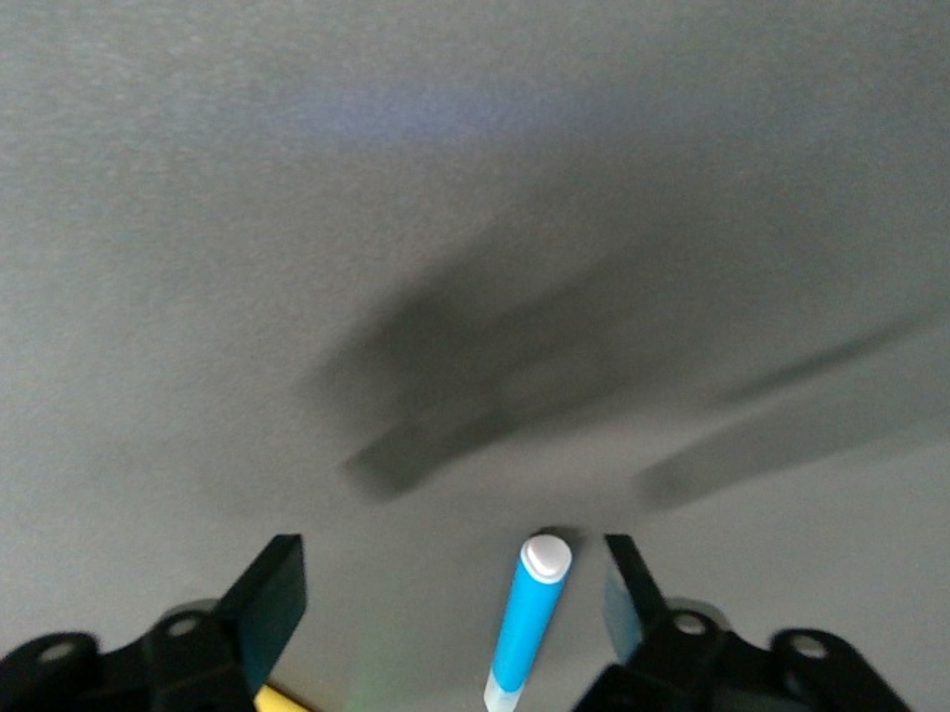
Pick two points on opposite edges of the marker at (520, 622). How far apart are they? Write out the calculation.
Physical size: about 1.5 cm
Opposite edges: (502, 617), (546, 630)
Size in the image = sqrt((546 - 502)^2 + (630 - 617)^2) = 46 px
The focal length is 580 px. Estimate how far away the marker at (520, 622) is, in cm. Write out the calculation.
Distance from the camera = focal length * physical size / size in the image = 580 * 1.5 / 46 = 18.9 cm
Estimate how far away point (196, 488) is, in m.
0.166
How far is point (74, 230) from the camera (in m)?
0.110
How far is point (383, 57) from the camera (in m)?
0.087
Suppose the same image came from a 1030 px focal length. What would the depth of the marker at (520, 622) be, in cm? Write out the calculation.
Distance from the camera = focal length * physical size / size in the image = 1030 * 1.5 / 46 = 33.6 cm
